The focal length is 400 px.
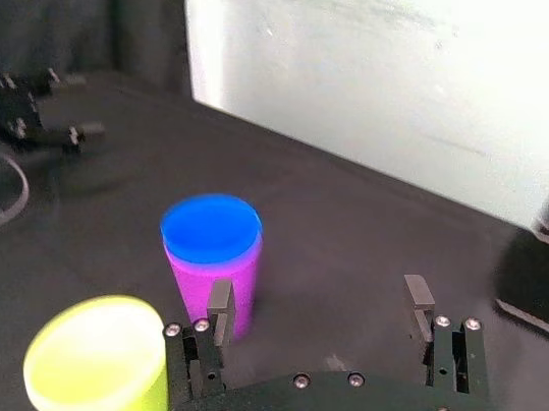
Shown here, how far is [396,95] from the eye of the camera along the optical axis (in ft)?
2.415

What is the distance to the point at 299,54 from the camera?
0.852 m

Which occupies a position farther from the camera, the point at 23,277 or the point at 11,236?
the point at 11,236

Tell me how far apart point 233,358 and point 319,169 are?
293 mm

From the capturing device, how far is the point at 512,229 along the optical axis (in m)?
0.419

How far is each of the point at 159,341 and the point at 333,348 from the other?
0.138 metres

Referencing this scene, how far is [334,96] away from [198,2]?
0.446 meters

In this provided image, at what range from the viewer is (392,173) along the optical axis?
0.814 meters

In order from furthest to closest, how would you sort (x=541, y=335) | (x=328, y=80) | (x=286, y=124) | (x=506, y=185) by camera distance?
1. (x=286, y=124)
2. (x=328, y=80)
3. (x=506, y=185)
4. (x=541, y=335)

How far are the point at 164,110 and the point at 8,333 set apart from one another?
0.448 meters

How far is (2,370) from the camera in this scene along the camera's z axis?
27.8 centimetres

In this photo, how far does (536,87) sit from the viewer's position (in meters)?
0.578

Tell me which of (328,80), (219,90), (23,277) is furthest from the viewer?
(219,90)

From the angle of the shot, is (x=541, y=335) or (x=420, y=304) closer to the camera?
(x=420, y=304)

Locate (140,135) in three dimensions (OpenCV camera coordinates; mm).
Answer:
(-194, -101, 589)

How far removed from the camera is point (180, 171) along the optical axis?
507 mm

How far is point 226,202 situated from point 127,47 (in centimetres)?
74.2

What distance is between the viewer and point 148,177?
0.493 meters

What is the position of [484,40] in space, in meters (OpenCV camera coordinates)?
(0.323, -0.255, 0.600)

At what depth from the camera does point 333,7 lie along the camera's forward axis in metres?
0.754

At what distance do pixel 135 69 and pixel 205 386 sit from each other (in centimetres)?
90.1

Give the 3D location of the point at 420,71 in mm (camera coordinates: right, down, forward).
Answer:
(254, -234, 688)

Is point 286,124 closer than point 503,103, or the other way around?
point 503,103
